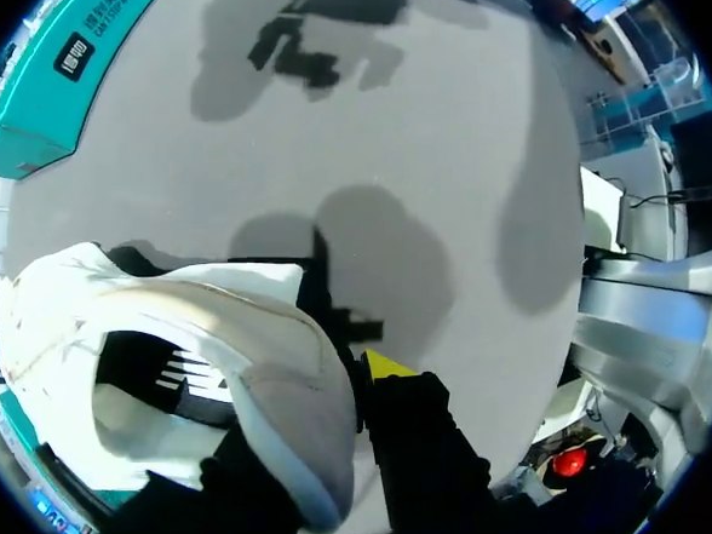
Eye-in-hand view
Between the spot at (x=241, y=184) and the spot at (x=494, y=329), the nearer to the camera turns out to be the spot at (x=241, y=184).
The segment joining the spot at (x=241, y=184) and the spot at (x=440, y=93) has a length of 7.3 inches.
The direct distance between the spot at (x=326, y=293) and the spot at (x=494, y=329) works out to 6.0 inches.
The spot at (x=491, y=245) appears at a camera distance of 7.7 inches.
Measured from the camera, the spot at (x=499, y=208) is 7.7 inches away.
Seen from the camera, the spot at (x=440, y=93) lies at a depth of 7.1 inches.
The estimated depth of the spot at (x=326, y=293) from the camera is 7.3 inches.
